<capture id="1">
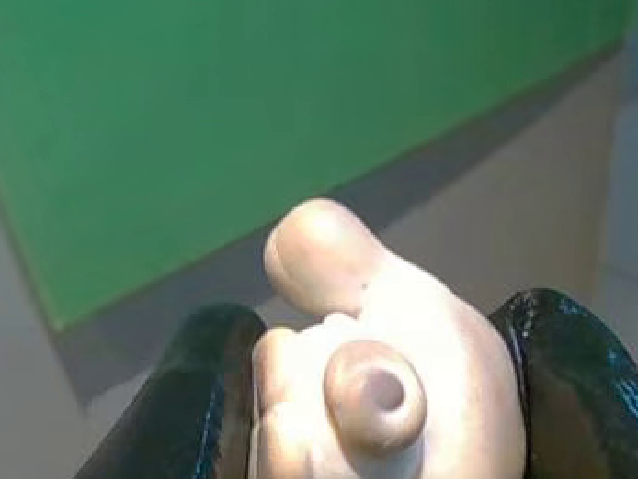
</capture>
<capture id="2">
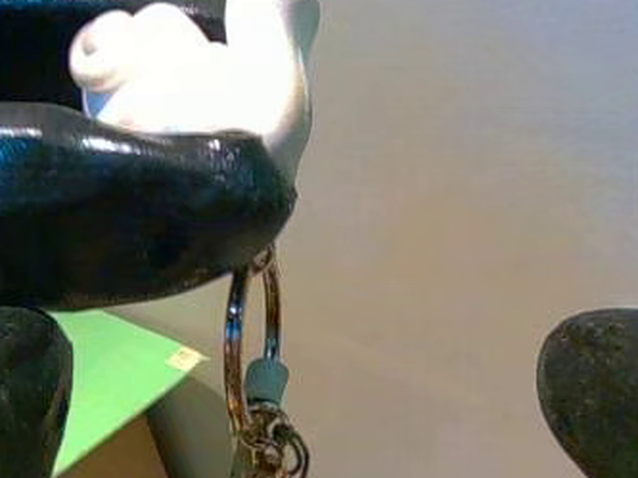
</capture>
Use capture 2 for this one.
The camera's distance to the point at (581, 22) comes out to 35.6 centimeters.
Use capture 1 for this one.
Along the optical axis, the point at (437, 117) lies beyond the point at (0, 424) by 15.4 centimeters.
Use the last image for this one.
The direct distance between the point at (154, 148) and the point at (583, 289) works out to 36.1 centimeters.
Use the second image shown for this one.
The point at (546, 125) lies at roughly 38.7 centimeters from the camera.
